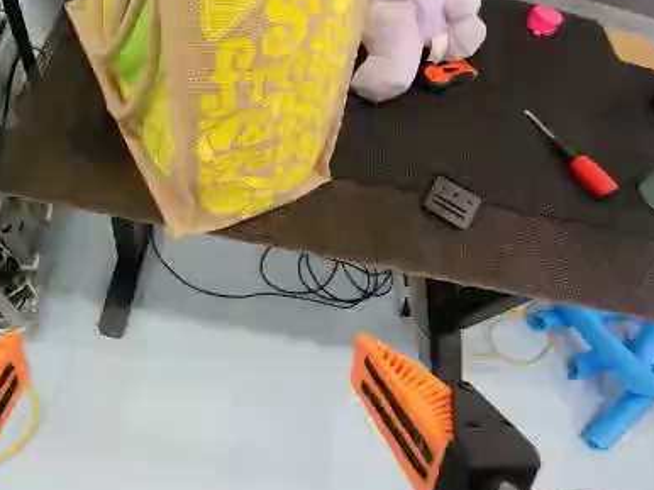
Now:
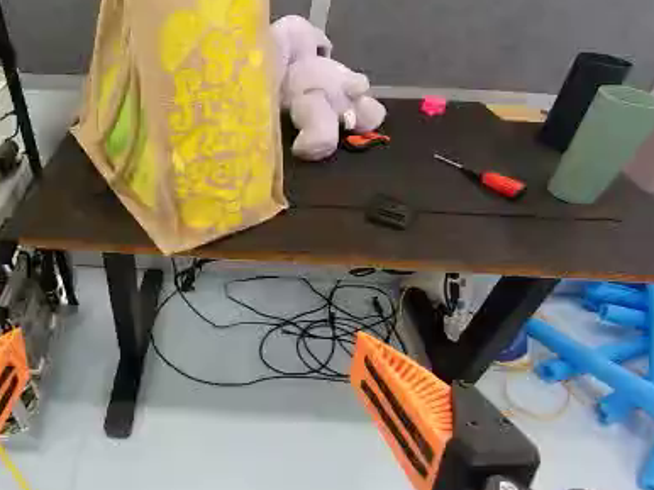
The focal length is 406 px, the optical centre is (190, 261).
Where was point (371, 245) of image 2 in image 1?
[413, 248]
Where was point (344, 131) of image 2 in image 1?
[426, 63]
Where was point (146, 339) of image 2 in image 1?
[146, 242]
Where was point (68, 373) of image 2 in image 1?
[65, 263]
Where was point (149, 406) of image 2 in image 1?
[145, 308]
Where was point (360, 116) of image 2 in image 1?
[452, 43]
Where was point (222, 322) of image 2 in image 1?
hidden
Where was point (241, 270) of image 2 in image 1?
hidden
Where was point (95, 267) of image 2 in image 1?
hidden
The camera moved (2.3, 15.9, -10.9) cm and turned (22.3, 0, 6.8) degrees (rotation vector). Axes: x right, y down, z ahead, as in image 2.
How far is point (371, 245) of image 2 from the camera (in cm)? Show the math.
In image 1: (413, 248)
Lens distortion: small
Corrected for the turn = (413, 248) rotated by (-22.3, 0, -6.8) degrees = (431, 383)
Parallax in y = 383 − 245 = 138 px
Pixels from centre = 383 − 261 = 122 px
Depth = (focal length × move down − pixels from centre × move ahead) / parallax = (406 × 15.9 − 122 × (-10.9)) / 138 = (6455.4 − (-1329.8)) / 138 = 7785.2 / 138 = 56.4 cm
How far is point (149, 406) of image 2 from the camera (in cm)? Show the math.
In image 1: (145, 308)
Lens distortion: small
Corrected for the turn = (145, 308) rotated by (-22.3, 0, -6.8) degrees = (156, 491)
Parallax in y = 491 − 406 = 85 px
Pixels from centre = 491 − 261 = 230 px
Depth = (focal length × move down − pixels from centre × move ahead) / parallax = (406 × 15.9 − 230 × (-10.9)) / 85 = (6455.4 − (-2507)) / 85 = 8962.4 / 85 = 105.4 cm
